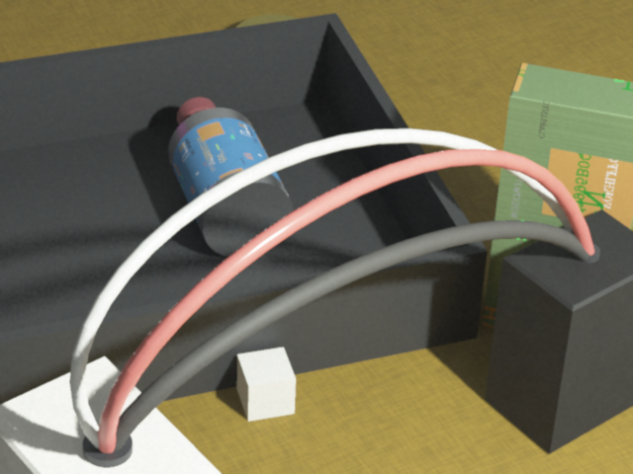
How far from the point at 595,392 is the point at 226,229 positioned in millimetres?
283

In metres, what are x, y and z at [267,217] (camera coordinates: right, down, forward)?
(-0.034, -0.013, 1.271)

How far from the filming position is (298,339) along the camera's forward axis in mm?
1180

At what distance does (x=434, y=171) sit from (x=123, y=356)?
258 mm

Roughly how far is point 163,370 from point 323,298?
11.1 centimetres

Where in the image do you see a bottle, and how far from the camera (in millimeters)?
[216, 158], 1272 millimeters

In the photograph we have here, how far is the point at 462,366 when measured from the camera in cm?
121.1

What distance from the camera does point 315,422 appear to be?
1166 millimetres

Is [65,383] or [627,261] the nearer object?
[65,383]

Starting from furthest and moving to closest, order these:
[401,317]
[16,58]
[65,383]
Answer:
[16,58] → [401,317] → [65,383]

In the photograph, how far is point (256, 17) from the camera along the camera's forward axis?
1503mm

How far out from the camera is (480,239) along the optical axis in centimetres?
101.7

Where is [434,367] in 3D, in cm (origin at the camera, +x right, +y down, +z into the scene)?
(7.7, 8.6, 120.9)

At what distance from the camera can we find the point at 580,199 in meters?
1.159

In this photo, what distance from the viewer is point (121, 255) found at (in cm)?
128.4

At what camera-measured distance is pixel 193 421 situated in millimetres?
1163

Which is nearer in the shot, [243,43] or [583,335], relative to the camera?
[583,335]

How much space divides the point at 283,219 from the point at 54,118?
21.72 inches
